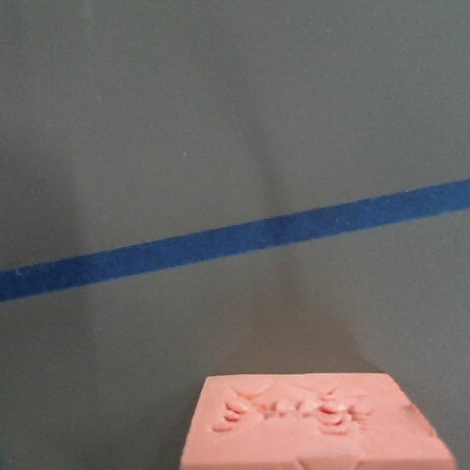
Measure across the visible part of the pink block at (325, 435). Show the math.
Real span ≈ 6.0 cm
Edge pixels: (188, 435), (436, 435)
Apparent span = 436 - 188 = 248 px
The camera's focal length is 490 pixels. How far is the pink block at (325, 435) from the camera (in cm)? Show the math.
Distance from the camera = focal length * real span / apparent span = 490 * 6.0 / 248 = 11.9 cm
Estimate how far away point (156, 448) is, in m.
0.165
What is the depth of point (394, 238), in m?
0.164
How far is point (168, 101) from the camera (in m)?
0.158
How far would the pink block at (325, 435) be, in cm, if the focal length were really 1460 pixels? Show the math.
Distance from the camera = focal length * real span / apparent span = 1460 * 6.0 / 248 = 35.3 cm
